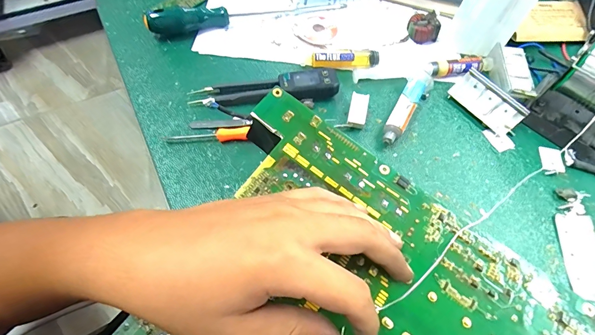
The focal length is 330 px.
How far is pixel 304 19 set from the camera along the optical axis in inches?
15.37

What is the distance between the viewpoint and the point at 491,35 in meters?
0.360

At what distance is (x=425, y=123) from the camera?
1.095 ft

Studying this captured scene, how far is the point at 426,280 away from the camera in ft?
0.681

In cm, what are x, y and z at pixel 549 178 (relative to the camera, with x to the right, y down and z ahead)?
(23.5, 1.0, 30.8)

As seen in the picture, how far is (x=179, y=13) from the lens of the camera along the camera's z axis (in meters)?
0.359

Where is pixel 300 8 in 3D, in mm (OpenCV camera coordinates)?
(4, -197, 408)

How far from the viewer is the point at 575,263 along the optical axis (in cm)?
27.1

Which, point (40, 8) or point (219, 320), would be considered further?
point (40, 8)

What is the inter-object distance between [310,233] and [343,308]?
38mm

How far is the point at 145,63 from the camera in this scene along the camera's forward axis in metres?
0.347

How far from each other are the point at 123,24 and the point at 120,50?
4.9cm

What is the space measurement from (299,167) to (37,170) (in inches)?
51.46

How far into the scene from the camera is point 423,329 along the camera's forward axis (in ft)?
0.649

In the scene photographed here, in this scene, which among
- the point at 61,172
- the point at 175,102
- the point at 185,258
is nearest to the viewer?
the point at 185,258

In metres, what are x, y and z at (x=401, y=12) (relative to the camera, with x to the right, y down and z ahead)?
(0.132, -0.198, 0.419)

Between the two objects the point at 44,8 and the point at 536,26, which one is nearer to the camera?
the point at 536,26

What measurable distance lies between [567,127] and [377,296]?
28.3cm

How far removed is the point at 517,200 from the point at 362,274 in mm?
184

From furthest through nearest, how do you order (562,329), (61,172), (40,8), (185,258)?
(40,8) > (61,172) > (562,329) > (185,258)

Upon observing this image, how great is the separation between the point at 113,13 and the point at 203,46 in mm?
123

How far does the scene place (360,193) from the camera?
0.747 ft

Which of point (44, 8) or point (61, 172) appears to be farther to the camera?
point (44, 8)
